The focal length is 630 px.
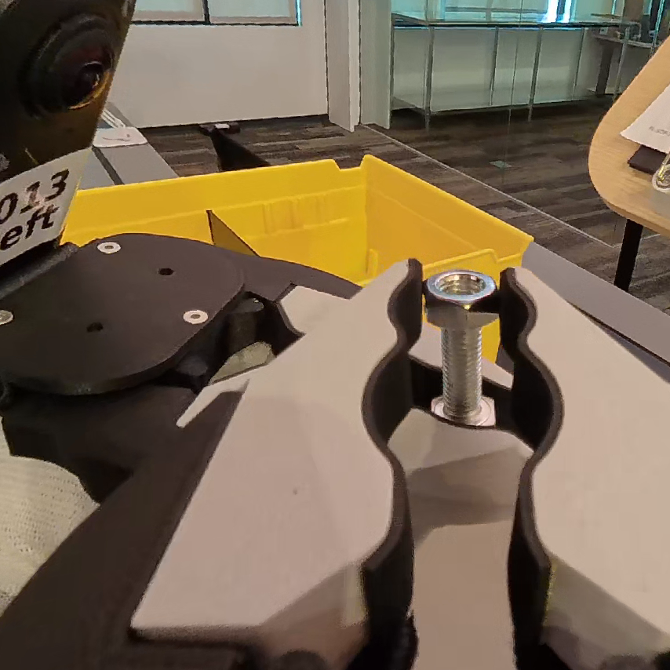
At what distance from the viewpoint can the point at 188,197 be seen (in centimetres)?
49.4

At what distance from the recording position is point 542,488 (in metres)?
0.075

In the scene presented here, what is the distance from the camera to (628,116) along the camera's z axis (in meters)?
0.310

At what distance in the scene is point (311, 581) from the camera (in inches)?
2.73

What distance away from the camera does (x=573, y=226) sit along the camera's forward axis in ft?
11.731

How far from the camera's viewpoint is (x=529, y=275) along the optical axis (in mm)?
120

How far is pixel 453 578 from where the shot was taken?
29.7cm
